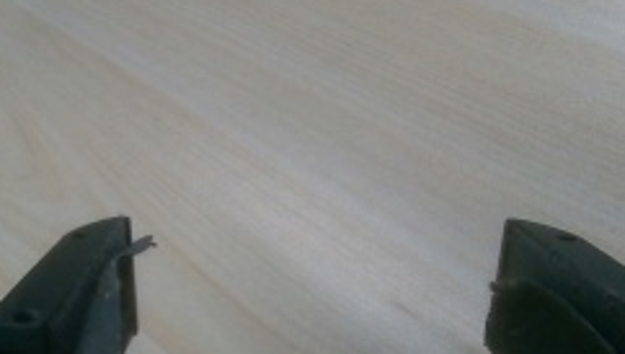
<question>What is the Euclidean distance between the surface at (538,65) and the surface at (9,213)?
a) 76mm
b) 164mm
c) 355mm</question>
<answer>b</answer>
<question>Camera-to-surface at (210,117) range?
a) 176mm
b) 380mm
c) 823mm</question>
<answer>a</answer>
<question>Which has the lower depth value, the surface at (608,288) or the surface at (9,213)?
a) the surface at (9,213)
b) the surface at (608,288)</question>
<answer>b</answer>
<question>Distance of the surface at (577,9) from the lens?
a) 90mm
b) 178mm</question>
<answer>b</answer>
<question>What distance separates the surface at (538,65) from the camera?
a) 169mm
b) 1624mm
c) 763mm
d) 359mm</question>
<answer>a</answer>
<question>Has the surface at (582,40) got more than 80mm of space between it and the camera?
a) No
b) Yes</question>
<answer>b</answer>
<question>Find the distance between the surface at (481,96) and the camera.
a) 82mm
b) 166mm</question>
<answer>b</answer>
